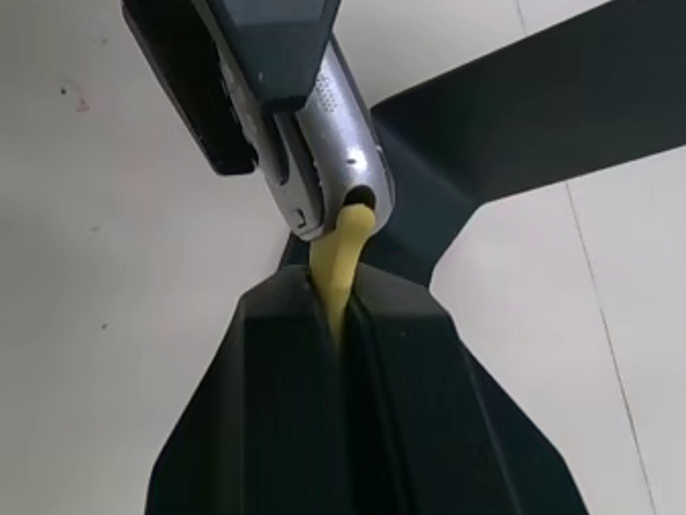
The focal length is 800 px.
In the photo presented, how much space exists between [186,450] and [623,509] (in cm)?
29.5

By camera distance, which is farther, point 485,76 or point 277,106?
point 485,76

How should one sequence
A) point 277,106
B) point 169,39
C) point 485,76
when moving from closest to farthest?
point 277,106 → point 169,39 → point 485,76

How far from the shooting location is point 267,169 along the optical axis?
98 millimetres

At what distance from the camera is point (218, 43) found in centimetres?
8.0

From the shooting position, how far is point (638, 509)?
0.332 metres

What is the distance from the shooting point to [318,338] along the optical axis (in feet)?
0.241

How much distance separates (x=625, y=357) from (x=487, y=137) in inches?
5.96

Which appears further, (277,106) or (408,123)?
(408,123)

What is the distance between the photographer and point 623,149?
0.743 feet

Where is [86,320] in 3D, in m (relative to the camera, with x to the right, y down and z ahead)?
(-0.060, 0.015, 0.186)

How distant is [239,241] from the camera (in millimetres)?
223

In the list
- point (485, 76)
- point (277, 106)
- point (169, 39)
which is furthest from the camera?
point (485, 76)

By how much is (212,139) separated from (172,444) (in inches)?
2.58

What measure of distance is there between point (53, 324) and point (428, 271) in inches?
4.90

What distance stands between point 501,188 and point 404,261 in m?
0.040

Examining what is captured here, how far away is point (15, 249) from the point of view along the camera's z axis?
0.177 m

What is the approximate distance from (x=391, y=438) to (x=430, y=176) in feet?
0.658

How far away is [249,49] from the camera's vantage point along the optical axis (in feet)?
0.251

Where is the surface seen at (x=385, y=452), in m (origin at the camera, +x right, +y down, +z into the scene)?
(0.003, 0.016, 0.067)

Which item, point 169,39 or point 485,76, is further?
point 485,76

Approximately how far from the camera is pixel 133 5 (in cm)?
11.6

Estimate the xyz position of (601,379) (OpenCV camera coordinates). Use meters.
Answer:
(0.100, 0.048, 0.335)
